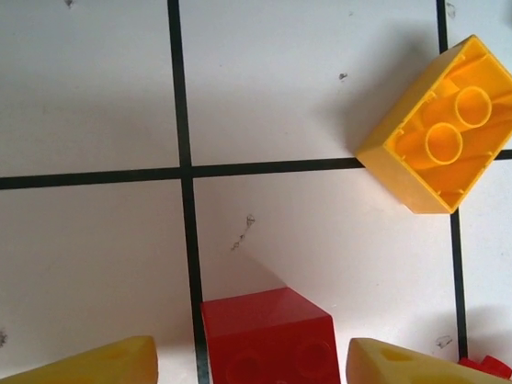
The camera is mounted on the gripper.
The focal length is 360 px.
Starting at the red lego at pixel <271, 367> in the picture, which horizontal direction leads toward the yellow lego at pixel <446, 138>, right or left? Right.
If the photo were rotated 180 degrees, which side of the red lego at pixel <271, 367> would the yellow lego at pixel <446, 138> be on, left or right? Left.
